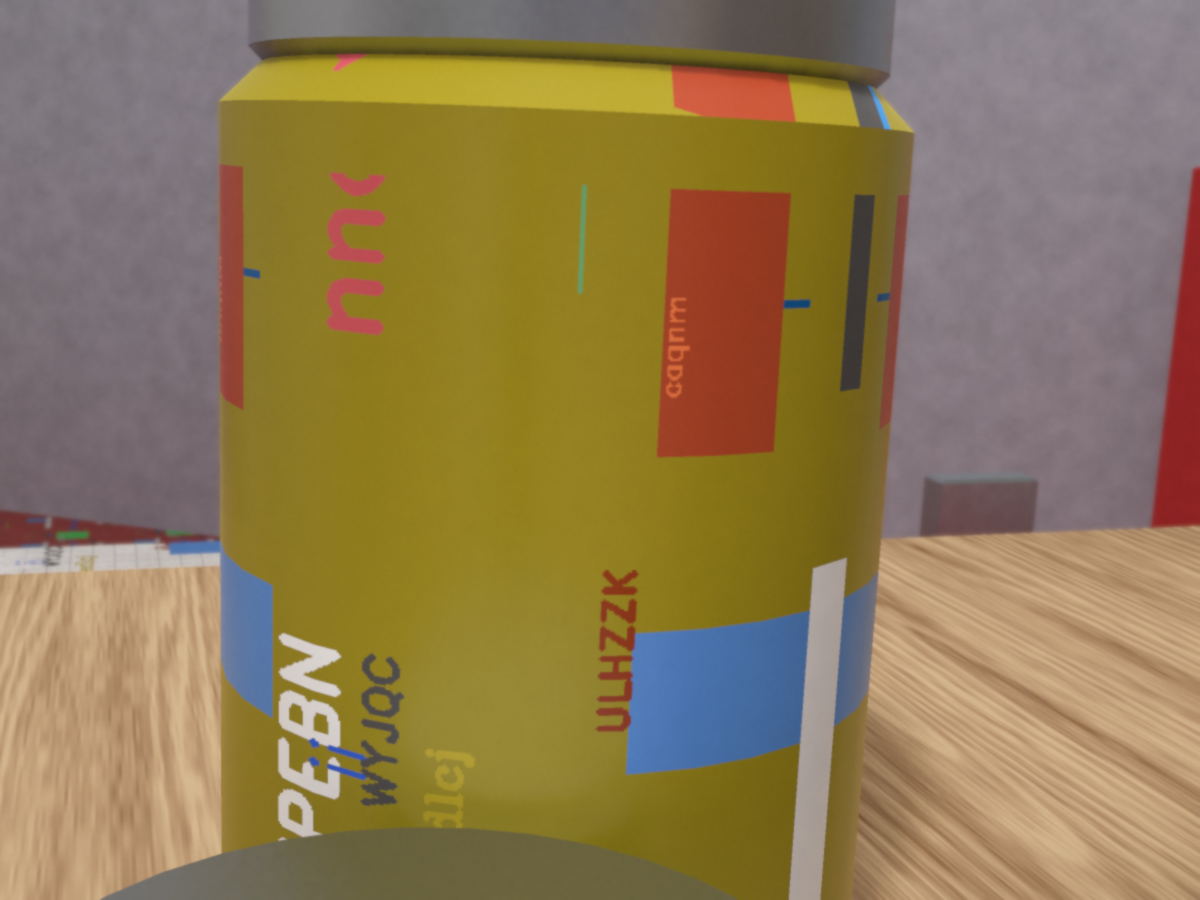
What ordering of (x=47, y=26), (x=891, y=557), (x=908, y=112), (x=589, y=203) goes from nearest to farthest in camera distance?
(x=589, y=203) < (x=891, y=557) < (x=908, y=112) < (x=47, y=26)

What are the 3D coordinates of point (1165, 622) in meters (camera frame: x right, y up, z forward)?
(0.141, -0.043, 0.376)

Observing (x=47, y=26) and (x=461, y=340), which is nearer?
(x=461, y=340)

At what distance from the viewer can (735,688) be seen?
6.79 inches

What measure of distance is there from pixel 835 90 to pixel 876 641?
20.2 cm

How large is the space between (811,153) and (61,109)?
378.9 centimetres

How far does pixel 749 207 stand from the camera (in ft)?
0.528

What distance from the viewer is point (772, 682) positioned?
176 mm

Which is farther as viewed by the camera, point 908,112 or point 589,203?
point 908,112

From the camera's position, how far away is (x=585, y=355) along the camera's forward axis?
0.522 feet

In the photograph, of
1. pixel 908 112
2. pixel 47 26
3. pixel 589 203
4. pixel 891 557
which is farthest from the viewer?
pixel 47 26

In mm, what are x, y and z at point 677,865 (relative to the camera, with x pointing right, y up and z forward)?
(9, -48, 174)

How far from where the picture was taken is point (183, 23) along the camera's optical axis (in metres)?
3.501

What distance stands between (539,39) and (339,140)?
0.079 feet

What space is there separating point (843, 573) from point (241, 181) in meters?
0.085

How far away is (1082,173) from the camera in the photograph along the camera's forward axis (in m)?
3.017

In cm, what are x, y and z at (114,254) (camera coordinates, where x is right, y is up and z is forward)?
(-117.8, 47.4, 365.6)

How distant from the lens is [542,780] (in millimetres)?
168

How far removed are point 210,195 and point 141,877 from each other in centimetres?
350.5

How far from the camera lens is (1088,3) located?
2960mm

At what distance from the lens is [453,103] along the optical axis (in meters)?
0.156

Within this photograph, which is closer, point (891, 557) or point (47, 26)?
point (891, 557)
